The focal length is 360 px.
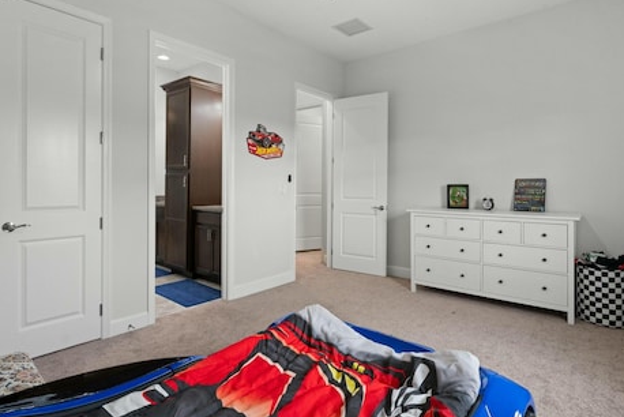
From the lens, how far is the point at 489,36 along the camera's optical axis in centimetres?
381

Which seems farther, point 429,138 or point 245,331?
point 429,138

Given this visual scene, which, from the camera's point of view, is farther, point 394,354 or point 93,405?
point 394,354

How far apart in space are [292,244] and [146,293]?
5.80 ft

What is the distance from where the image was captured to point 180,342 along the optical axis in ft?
9.05

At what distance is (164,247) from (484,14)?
475 centimetres

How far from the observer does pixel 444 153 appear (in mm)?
4222

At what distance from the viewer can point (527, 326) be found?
3054 mm

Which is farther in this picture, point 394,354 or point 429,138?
point 429,138

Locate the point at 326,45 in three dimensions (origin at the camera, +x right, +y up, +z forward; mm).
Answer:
(187, 2076, 4429)

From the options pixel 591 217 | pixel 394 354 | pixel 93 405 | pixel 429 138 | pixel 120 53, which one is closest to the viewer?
pixel 93 405

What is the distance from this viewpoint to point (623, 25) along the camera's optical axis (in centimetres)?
308

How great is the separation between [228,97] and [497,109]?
2.88m

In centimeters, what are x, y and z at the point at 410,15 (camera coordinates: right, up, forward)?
(104, 203, 364)

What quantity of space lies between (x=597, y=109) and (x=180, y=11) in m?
3.91

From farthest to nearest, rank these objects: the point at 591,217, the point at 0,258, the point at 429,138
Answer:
the point at 429,138 → the point at 591,217 → the point at 0,258

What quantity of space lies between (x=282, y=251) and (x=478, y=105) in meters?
2.78

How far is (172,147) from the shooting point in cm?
473

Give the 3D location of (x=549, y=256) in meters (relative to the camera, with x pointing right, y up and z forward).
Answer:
(2.11, -0.42, 3.19)

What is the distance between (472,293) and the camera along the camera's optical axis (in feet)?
12.0

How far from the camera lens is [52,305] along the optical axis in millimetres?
2543

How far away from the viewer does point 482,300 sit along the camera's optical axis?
3723 millimetres

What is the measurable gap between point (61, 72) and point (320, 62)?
3.05m
